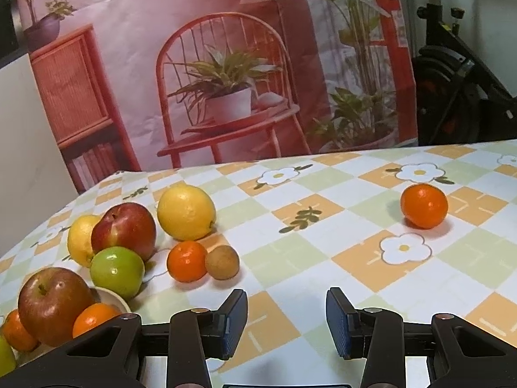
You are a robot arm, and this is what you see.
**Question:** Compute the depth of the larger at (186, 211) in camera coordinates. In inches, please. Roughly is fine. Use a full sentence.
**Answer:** The larger at (186, 211) is at a depth of 12 in.

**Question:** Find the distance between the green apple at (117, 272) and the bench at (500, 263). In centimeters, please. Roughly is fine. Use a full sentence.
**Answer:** The estimated distance from the bench at (500, 263) to the green apple at (117, 272) is 29 cm.

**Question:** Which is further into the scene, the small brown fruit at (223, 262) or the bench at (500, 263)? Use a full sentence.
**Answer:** Out of the small brown fruit at (223, 262) and the bench at (500, 263), the one further from the camera is the small brown fruit.

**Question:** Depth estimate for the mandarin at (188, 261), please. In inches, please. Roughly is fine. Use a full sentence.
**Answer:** The mandarin at (188, 261) appears at a camera distance of 10 in.

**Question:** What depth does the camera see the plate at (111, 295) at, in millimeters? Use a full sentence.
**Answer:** The camera is separated from the plate at (111, 295) by 219 mm.

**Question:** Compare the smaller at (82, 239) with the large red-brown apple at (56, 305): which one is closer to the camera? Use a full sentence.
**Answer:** Of the smaller at (82, 239) and the large red-brown apple at (56, 305), the camera is closer to the large red-brown apple.

